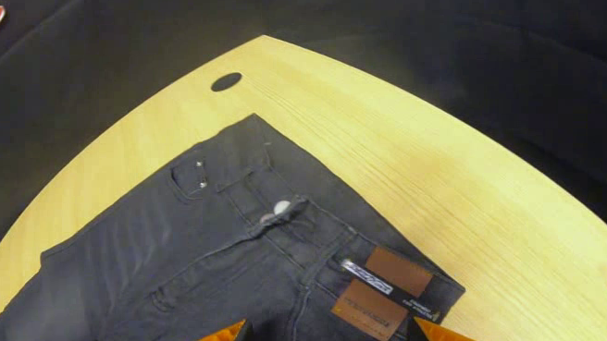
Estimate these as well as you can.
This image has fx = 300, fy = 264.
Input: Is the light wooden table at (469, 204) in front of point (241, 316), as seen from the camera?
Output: No.
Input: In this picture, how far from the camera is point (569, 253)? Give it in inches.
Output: Around 6.3 in.
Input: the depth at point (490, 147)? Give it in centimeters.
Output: Around 25.1 cm.
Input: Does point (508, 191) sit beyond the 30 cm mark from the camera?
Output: No.
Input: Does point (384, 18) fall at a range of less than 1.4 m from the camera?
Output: Yes.
